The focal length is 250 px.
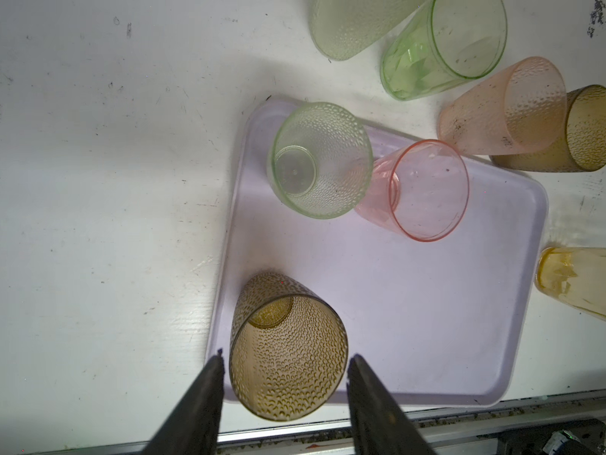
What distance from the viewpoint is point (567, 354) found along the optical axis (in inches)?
15.81

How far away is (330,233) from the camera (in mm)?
267

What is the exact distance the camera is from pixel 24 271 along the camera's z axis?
19.2cm

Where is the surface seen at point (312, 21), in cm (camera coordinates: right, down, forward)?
(0.8, -17.8, 23.3)

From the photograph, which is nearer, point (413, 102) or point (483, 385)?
point (413, 102)

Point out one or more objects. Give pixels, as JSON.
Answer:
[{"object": "brown glass", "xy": [286, 347]}]

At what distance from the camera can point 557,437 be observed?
1.277 ft

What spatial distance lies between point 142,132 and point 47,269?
13.1 centimetres

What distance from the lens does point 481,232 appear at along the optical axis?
1.072 ft

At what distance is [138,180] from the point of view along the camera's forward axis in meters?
0.211

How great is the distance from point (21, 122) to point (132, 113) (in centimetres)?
8.0

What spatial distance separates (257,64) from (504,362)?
44.7cm

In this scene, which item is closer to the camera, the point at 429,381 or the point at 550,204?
the point at 429,381

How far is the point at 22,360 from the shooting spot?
19.8cm

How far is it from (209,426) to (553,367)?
0.513m

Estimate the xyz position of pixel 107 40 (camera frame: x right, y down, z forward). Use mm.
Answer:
(-160, -143, 194)

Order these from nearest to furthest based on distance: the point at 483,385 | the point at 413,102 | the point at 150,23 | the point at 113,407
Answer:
the point at 150,23
the point at 113,407
the point at 413,102
the point at 483,385

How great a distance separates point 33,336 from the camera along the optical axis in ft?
0.651
